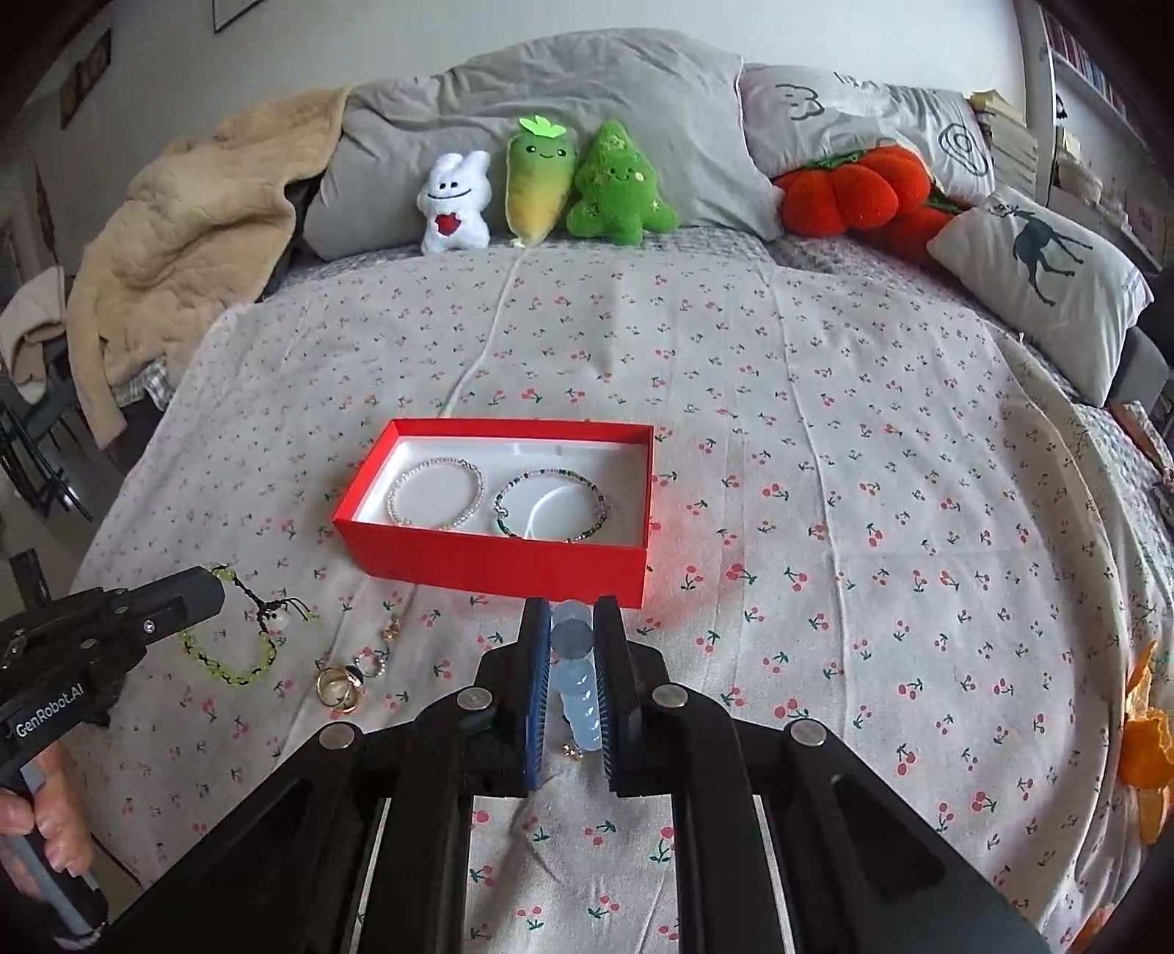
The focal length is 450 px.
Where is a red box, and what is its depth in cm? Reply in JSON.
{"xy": [500, 562], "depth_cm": 23.3}
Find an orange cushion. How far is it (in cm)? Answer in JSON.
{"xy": [852, 191], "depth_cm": 51.2}
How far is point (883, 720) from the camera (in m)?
0.175
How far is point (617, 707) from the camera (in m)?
0.072
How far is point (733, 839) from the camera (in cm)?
4.1
